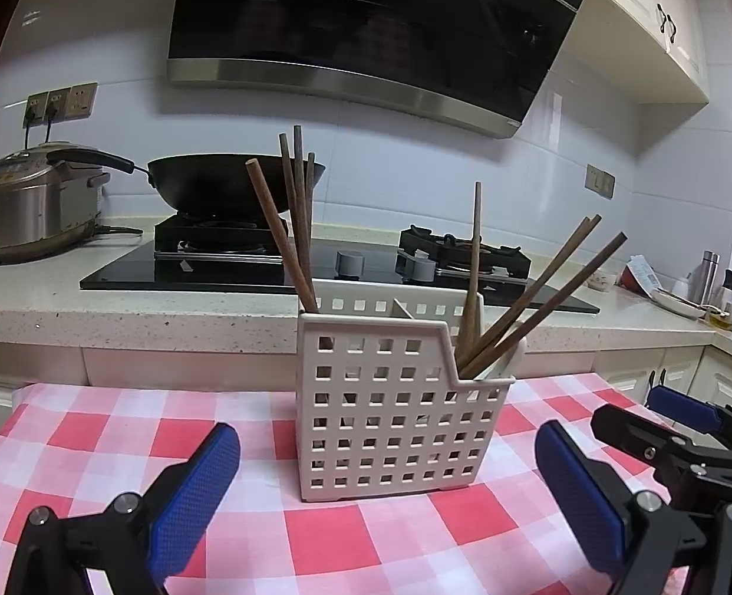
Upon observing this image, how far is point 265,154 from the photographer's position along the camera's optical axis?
0.83m

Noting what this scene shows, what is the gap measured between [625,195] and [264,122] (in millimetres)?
1340

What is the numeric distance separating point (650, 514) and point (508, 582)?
0.18 metres

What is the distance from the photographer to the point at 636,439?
11.9cm

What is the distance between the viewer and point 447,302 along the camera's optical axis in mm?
293

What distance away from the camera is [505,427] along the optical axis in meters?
0.36

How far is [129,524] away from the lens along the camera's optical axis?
60 millimetres

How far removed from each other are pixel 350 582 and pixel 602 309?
2.185 feet

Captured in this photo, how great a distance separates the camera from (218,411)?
32.8 cm

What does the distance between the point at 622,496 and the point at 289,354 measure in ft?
1.08

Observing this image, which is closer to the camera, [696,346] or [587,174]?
[696,346]

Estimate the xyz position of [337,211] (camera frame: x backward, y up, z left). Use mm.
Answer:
(-922, 222, 75)

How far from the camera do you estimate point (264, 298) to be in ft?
1.25

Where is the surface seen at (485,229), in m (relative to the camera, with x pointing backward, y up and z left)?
(-1.051, 0.210, -0.358)

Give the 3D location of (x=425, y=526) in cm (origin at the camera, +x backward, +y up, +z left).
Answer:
(-22.2, -16.3, -4.1)

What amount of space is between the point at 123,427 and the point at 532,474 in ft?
1.26

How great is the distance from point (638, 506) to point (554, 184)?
1.24 m

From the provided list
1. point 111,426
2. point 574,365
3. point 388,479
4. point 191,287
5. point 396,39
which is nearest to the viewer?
point 388,479

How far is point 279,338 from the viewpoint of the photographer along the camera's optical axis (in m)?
0.34

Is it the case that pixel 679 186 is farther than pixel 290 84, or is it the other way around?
pixel 679 186

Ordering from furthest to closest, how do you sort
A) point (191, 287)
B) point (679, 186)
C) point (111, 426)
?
point (679, 186) → point (191, 287) → point (111, 426)

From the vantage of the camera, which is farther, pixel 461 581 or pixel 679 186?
pixel 679 186

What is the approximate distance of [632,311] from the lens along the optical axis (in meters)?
0.68
